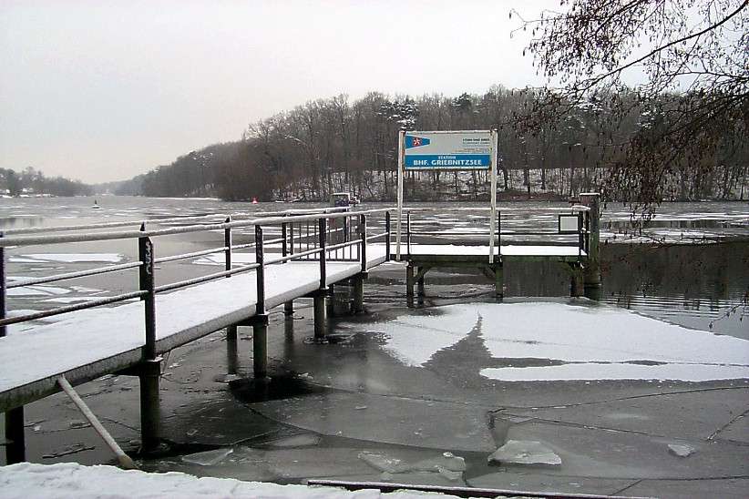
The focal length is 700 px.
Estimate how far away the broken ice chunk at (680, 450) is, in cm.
516.4
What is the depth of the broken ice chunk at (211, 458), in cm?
511.7
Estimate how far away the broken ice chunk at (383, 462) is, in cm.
495.3
